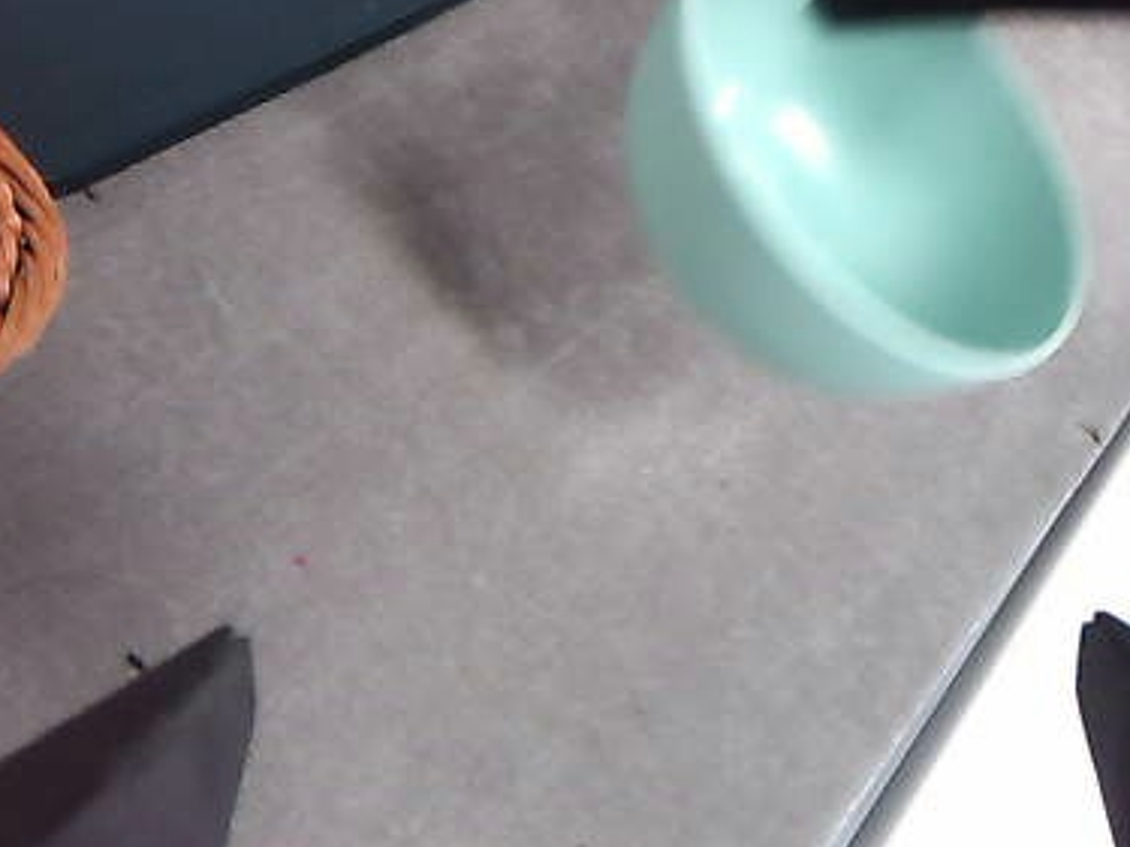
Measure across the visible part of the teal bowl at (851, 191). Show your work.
True size ≈ 11.8 cm
Opposite edges: (668, 7), (1040, 360)
Apparent size = √((1040 − 668)² + (360 − 7)²) = 513 px
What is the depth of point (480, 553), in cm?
35.7
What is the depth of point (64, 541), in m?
0.31
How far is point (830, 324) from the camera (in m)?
0.29
